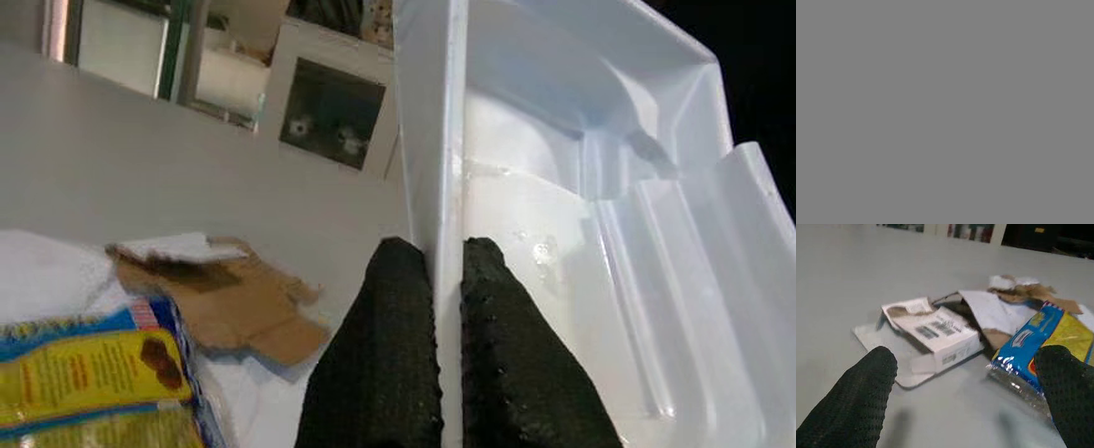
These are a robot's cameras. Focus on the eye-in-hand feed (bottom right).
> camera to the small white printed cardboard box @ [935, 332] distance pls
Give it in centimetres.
About 20.5 centimetres.
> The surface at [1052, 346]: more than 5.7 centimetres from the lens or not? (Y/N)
Y.
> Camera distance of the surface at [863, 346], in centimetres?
About 20.6 centimetres from the camera.
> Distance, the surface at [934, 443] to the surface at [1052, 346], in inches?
Somewhere around 3.9 inches.
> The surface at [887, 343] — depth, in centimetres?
Close to 20.9 centimetres.
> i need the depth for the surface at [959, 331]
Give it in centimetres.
The depth is 20.7 centimetres.
